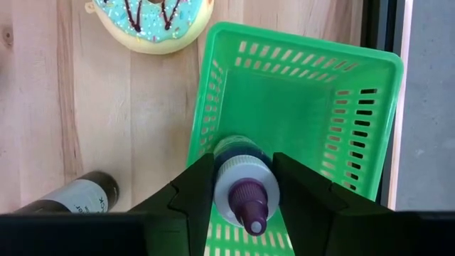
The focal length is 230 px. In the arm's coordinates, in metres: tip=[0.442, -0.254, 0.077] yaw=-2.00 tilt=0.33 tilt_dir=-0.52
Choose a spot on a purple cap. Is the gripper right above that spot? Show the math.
Purple cap: at (250, 200)
Spot straight below the gripper: (248, 164)
Gap right in the picture ≈ -0.002 m
Gap up in the picture ≈ -0.007 m
Picture right, in the arm's axes = (cos(yaw), sin(yaw)) = (cos(-2.00), sin(-2.00)) = (-0.416, -0.909)
Picture up, in the arm's axes = (-sin(yaw), cos(yaw)) = (0.909, -0.416)
Move = gap right · picture right + gap up · picture up = -0.002 · (-0.416, -0.909) + (-0.007) · (0.909, -0.416) = (-0.006, 0.005) m
Goal = tip + move = (0.442, -0.254) + (-0.006, 0.005) = (0.436, -0.249) m
Length of the move = √((-0.006)² + 0.005²) = 0.008 m
Lined up (within 0.02 m)? 0.008 < 0.02, so yes
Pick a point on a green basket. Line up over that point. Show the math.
Green basket: at (298, 107)
Spot straight below the gripper: (248, 164)
Gap right in the picture ≈ 0.051 m
Gap up in the picture ≈ 0.031 m
Picture right, in the arm's axes = (cos(yaw), sin(yaw)) = (cos(-2.00), sin(-2.00)) = (-0.416, -0.909)
Picture up, in the arm's axes = (-sin(yaw), cos(yaw)) = (0.909, -0.416)
Move = gap right · picture right + gap up · picture up = 0.051 · (-0.416, -0.909) + 0.031 · (0.909, -0.416) = (0.007, -0.059) m
Goal = tip + move = (0.442, -0.254) + (0.007, -0.059) = (0.449, -0.313) m
Length of the move = √(0.007² + (-0.059)²) = 0.059 m
Lined up to begin with (within 0.02 m)? 0.059 ≥ 0.02, so no
